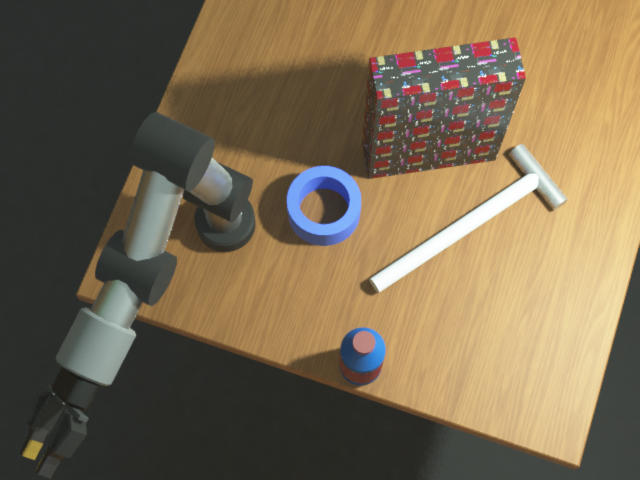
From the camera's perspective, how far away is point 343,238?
5.525 feet

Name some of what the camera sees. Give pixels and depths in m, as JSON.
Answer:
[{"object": "box", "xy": [440, 106], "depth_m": 1.520}, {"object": "hammer", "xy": [477, 217], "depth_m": 1.679}]

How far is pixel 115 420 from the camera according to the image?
249.2cm

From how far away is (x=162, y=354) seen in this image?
2.542m

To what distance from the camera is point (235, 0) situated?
183.0cm

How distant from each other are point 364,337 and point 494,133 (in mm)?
368

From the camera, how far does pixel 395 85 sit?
147.5cm

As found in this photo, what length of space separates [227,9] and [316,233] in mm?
430

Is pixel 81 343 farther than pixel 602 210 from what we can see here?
No

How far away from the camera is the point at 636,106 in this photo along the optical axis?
5.800 ft

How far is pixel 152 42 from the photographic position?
2805 mm

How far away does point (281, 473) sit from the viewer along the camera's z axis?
245.5 cm

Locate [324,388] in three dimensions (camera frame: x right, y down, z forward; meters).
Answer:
(0.010, 0.331, 2.517)

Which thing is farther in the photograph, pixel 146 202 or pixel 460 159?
pixel 460 159

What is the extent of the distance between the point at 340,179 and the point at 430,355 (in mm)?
291

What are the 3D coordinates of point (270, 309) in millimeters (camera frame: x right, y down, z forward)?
(-73, 102, 1658)

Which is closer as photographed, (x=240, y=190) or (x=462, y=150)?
(x=240, y=190)

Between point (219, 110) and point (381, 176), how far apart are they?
0.275 meters
